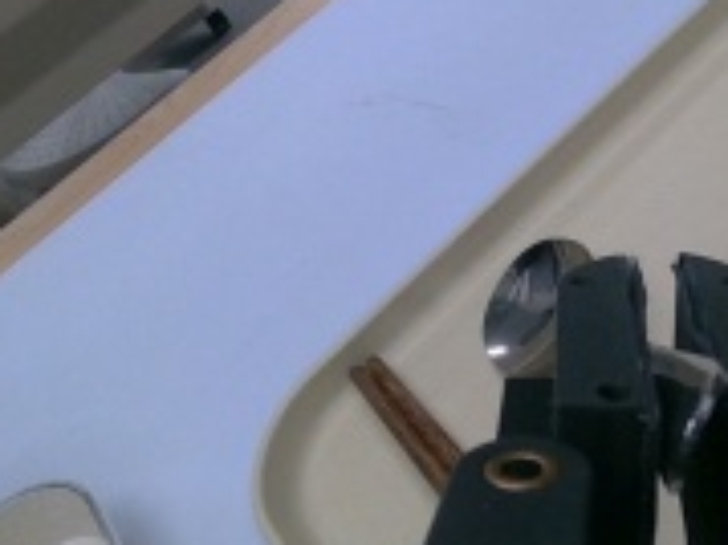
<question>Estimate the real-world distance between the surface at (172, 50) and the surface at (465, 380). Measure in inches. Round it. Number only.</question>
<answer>80</answer>
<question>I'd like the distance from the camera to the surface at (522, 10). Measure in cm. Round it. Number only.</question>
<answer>34</answer>
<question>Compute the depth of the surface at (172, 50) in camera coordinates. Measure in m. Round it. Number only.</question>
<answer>2.14</answer>
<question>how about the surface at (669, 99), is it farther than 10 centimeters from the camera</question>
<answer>Yes</answer>
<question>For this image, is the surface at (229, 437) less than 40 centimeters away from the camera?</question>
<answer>Yes</answer>
